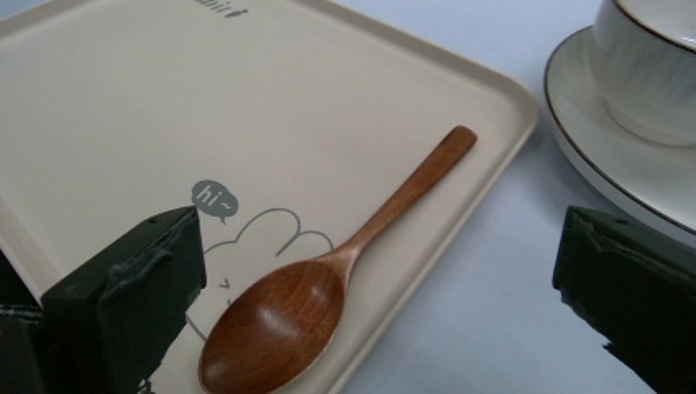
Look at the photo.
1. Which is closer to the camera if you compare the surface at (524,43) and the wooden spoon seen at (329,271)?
The wooden spoon seen at (329,271).
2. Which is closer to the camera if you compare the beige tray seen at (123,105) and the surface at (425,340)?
The surface at (425,340).
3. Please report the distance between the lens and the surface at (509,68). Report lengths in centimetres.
Around 26.1 cm.
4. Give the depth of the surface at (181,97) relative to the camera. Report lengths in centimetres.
Around 24.5 cm.
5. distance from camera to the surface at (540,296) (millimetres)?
Around 164 mm.
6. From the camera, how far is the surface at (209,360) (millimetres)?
Around 139 mm.
